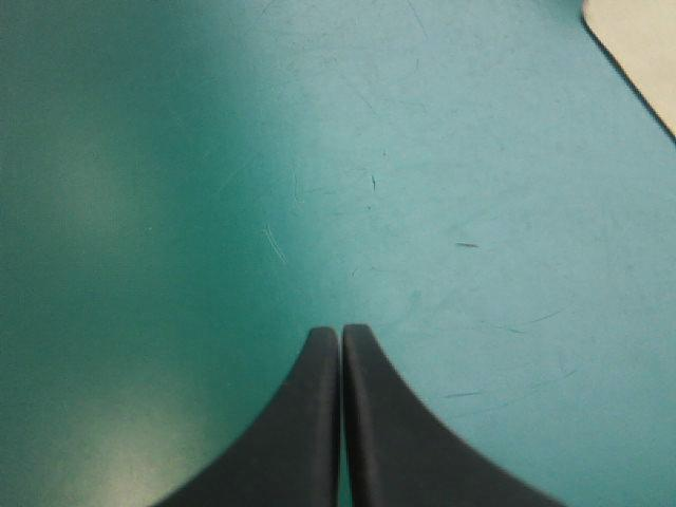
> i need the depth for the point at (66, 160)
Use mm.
~258 mm
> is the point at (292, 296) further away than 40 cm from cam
No
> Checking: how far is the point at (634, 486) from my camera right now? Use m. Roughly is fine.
~0.20 m
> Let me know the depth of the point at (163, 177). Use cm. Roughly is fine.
~25 cm
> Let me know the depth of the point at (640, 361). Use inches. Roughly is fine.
~8 in
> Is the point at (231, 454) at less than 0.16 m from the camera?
Yes
